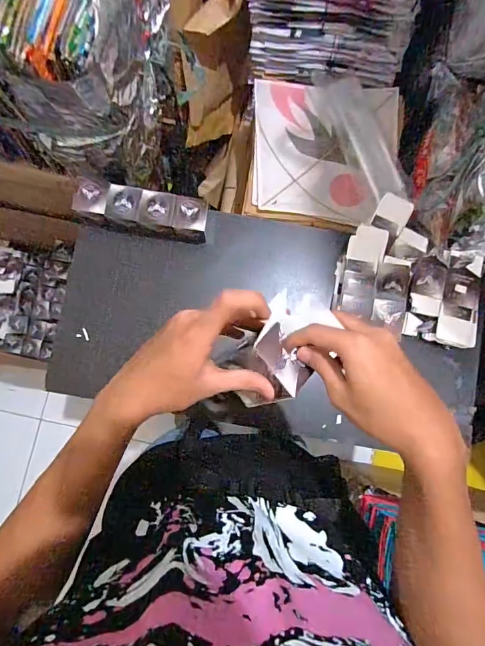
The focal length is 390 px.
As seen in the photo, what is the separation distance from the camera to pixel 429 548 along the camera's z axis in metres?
0.30

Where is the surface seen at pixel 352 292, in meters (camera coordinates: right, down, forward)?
(0.202, -0.056, 0.710)

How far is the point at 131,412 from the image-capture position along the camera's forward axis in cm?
33.4

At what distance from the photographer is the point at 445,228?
2.561 ft

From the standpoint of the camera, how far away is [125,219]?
694 mm

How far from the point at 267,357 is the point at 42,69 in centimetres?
46.0

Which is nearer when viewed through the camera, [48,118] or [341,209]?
[48,118]

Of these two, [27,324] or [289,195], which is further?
[27,324]

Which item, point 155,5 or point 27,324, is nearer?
point 155,5

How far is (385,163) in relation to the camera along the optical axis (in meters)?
0.89

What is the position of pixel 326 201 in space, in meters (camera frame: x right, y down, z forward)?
(0.191, -0.278, 0.884)

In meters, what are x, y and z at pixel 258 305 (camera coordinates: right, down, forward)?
(0.012, -0.014, 0.307)

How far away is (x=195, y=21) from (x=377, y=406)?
38.14 inches

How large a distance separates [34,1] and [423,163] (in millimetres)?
788

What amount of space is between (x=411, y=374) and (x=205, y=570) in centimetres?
20.8

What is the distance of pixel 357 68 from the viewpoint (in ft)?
3.11

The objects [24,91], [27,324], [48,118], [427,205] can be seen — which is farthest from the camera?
[27,324]

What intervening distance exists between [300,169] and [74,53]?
0.54 meters

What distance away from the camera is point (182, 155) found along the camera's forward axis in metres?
1.28

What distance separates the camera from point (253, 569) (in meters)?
0.28

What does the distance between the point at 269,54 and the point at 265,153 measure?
264 millimetres

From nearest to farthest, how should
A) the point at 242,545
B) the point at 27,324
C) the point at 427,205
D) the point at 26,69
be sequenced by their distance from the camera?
the point at 242,545 → the point at 26,69 → the point at 427,205 → the point at 27,324

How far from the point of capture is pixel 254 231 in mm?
774
